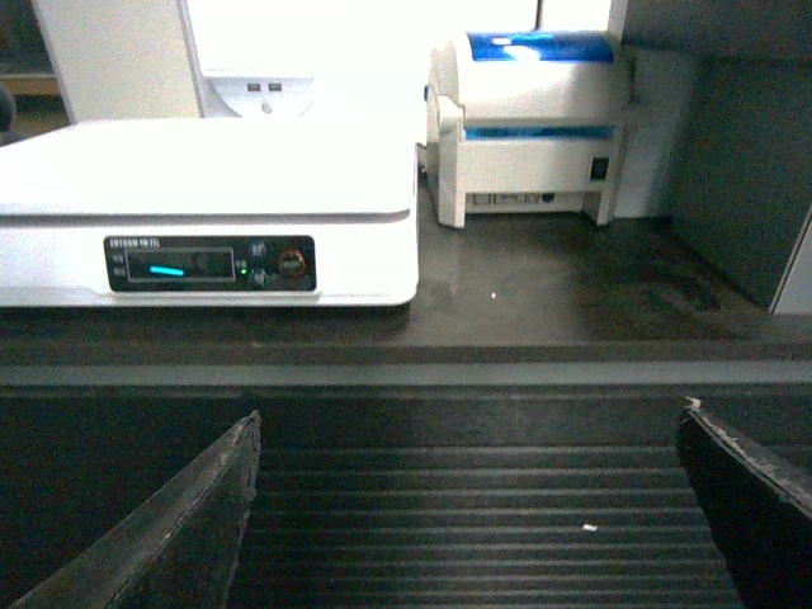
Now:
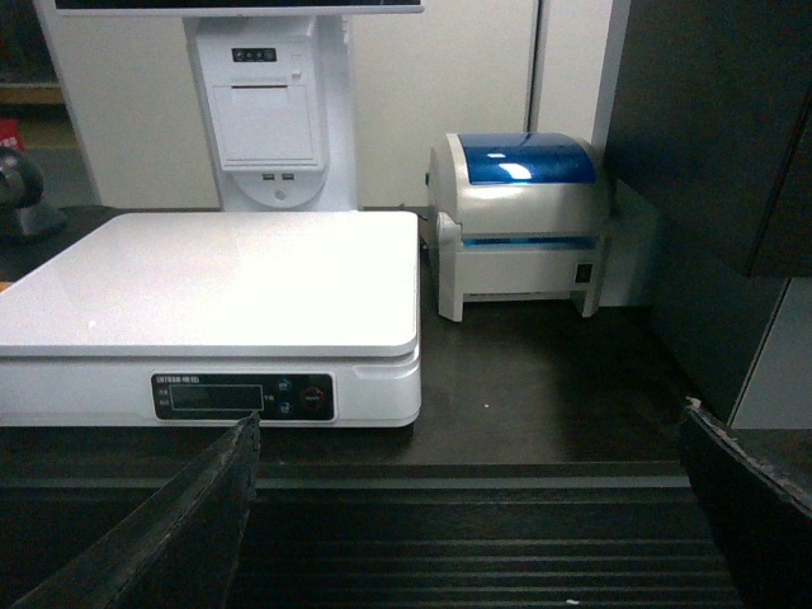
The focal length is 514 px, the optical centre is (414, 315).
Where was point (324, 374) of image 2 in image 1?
[304, 236]
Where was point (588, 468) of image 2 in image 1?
[611, 352]
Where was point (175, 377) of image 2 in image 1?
[131, 240]
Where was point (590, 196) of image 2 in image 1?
[607, 78]
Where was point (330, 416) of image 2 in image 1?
[313, 287]
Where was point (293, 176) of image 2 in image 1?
[281, 87]
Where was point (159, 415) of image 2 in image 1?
[113, 287]
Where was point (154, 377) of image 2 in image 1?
[107, 240]
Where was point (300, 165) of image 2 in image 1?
[287, 71]
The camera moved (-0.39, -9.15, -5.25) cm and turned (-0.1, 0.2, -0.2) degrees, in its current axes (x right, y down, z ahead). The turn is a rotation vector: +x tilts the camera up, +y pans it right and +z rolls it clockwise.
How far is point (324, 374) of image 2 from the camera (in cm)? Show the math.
Match in image 1: (304, 236)
Lens distortion: small
With the camera's turn undone = (304, 236) rotated by (0.1, -0.2, 0.2) degrees = (302, 235)
Disparity in y = 235 - 374 = -139 px
Pixels from centre = 235 - 315 = -80 px
Depth = (focal length · move down - pixels from centre · move ahead) / disparity = (514 · (-9.15) - (-80) · (-5.25)) / (-139) = (-4703.1 - 420) / (-139) = -5123.1 / (-139) = 36.9 cm
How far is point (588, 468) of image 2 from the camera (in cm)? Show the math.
Match in image 1: (611, 352)
Lens distortion: small
With the camera's turn undone = (611, 352) rotated by (0.1, -0.2, 0.2) degrees = (609, 352)
Disparity in y = 352 - 468 = -116 px
Pixels from centre = 352 - 315 = 37 px
Depth = (focal length · move down - pixels from centre · move ahead) / disparity = (514 · (-9.15) - 37 · (-5.25)) / (-116) = (-4703.1 - (-194.25)) / (-116) = -4508.85 / (-116) = 38.9 cm
